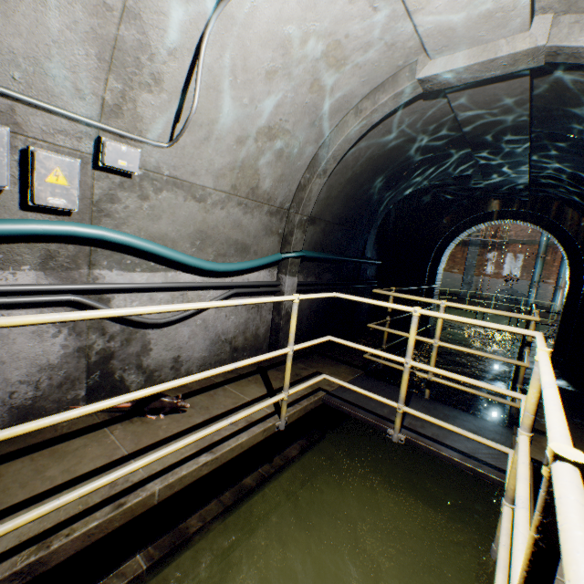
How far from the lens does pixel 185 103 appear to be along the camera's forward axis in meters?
2.64

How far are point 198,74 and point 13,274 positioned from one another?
2.14m

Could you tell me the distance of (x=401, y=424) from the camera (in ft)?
9.98

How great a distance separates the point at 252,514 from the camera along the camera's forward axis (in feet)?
9.12

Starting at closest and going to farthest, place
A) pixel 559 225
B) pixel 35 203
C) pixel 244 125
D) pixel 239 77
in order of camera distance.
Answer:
pixel 35 203 → pixel 239 77 → pixel 244 125 → pixel 559 225

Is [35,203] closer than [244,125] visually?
Yes

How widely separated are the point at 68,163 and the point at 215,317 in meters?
2.16

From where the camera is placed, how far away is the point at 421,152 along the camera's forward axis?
5.20 m

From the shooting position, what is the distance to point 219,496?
273 cm

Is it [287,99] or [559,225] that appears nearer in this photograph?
[287,99]

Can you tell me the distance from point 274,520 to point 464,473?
8.67 feet

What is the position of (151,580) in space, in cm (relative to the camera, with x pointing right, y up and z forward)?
(-103, -212, 215)

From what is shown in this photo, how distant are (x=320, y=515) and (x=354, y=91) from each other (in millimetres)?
4680

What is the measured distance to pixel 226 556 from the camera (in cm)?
248

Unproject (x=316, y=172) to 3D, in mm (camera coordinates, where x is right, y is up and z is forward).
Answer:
(333, 1639, 4020)

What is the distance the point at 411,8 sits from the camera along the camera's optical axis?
2443mm

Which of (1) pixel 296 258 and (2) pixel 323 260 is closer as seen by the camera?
(1) pixel 296 258

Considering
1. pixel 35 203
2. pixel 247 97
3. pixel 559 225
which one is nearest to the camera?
pixel 35 203

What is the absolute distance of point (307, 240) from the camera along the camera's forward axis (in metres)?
4.93

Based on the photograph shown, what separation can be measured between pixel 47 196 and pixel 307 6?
101 inches

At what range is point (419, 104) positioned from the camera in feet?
12.9

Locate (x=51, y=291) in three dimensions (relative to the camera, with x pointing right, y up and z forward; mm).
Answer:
(-1944, 4, 2361)

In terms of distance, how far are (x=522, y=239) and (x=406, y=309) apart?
2290cm
